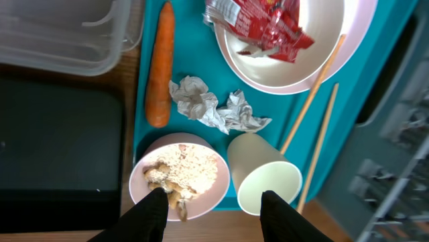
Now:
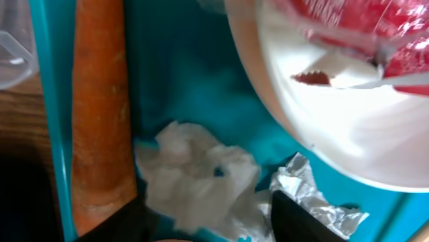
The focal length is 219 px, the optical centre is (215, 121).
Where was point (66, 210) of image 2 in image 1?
[139, 108]
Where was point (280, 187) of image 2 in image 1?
[232, 102]
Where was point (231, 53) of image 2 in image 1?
[213, 42]
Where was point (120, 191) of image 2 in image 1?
[168, 97]
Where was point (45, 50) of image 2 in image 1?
[146, 36]
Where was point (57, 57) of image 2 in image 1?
[149, 39]
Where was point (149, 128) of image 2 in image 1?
[176, 73]
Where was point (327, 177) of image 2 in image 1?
[253, 100]
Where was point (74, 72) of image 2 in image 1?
[156, 45]
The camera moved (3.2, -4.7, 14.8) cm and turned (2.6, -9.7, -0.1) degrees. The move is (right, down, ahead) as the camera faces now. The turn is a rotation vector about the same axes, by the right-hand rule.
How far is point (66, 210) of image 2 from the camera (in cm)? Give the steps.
Same point in image 1: (139, 108)
Lens distortion: small
With the camera's turn undone = (139, 108) rotated by (-2.6, 9.7, 0.1) degrees = (179, 118)
Parallax in x = 179 - 66 = 113 px
Pixels from centre = 179 - 215 = -36 px
Depth = (focal length * move right - pixels from centre * move ahead) / parallax = (219 * 3.2 - (-36) * 14.8) / 113 = (700.8 - (-532.8)) / 113 = 1233.6 / 113 = 10.9 cm
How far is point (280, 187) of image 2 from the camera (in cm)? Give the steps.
Same point in image 1: (232, 102)
Lens distortion: small
With the camera's turn undone = (232, 102) rotated by (-2.6, 9.7, 0.1) degrees = (270, 112)
Parallax in y = 112 - 187 = -75 px
Pixels from centre = 112 - 121 = -9 px
Depth = (focal length * move down - pixels from centre * move ahead) / parallax = (219 * (-4.7) - (-9) * 14.8) / (-75) = (-1029.3 - (-133.2)) / (-75) = -896.1 / (-75) = 11.9 cm
